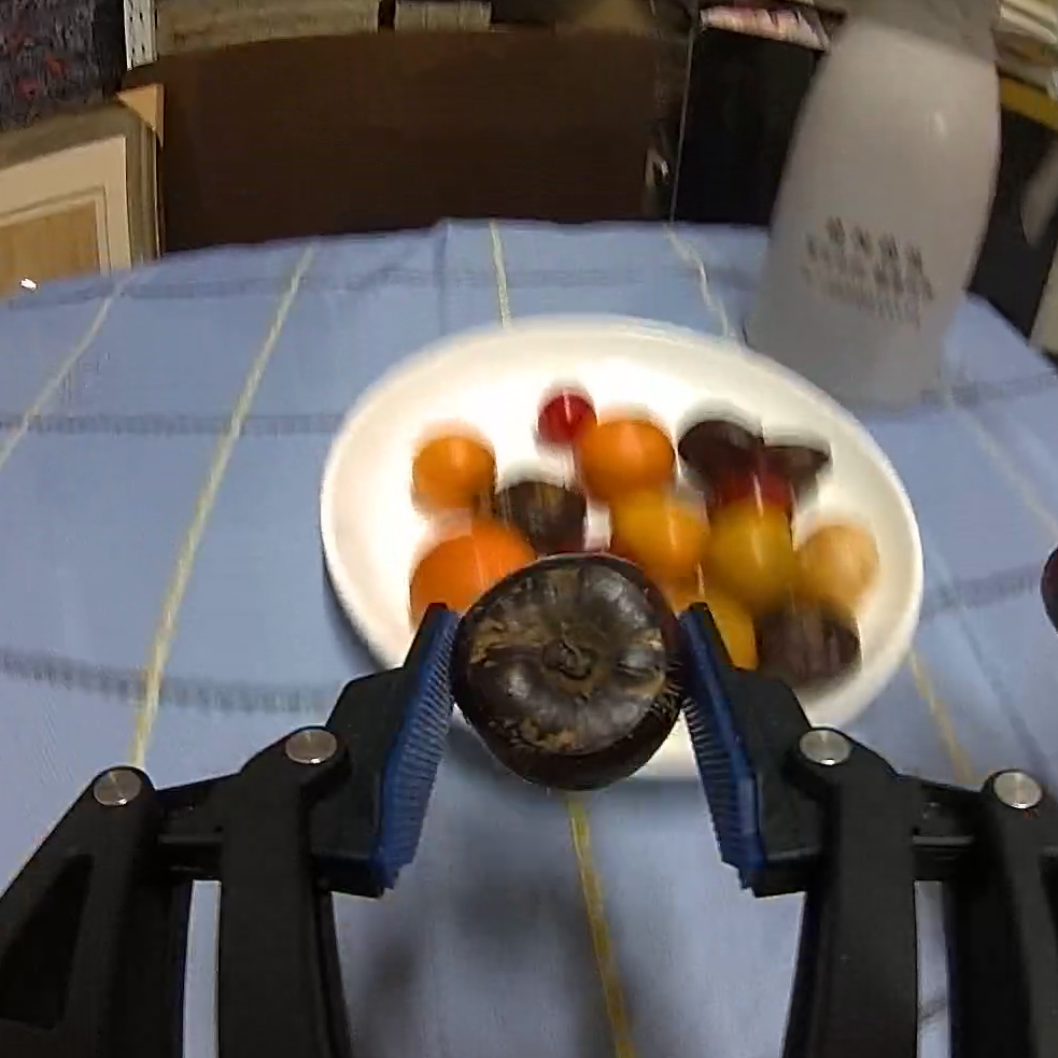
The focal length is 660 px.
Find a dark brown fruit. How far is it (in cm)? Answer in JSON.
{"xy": [565, 675], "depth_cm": 10.5}
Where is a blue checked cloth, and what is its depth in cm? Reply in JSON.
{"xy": [111, 423], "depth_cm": 32.4}
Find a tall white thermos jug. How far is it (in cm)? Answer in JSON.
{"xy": [894, 151], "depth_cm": 30.7}
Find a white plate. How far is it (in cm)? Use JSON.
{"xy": [488, 379], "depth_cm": 34.5}
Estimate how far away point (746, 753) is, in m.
0.079
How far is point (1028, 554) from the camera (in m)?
0.306
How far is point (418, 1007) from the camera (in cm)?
14.1
